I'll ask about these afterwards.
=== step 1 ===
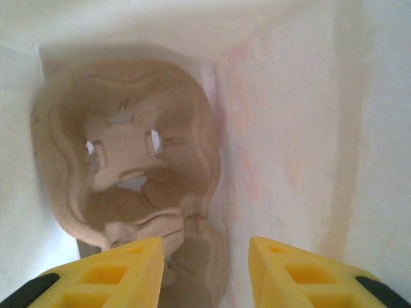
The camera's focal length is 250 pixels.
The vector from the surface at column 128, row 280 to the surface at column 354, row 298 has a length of 5 cm.
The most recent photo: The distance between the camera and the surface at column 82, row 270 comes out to 7 cm.
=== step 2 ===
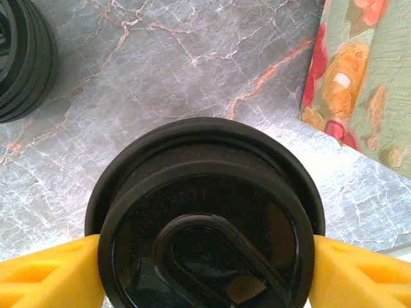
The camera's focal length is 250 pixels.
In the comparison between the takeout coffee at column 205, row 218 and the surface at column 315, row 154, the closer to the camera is the takeout coffee at column 205, row 218.
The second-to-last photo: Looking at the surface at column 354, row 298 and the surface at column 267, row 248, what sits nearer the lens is the surface at column 354, row 298.
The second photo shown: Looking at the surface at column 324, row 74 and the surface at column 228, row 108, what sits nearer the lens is the surface at column 324, row 74.
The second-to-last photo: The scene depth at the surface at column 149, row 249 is 8 cm.
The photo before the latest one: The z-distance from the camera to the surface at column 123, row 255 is 7 cm.
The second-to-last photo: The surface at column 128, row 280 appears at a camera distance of 6 cm.
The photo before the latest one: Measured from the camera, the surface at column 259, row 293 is 8 cm away.
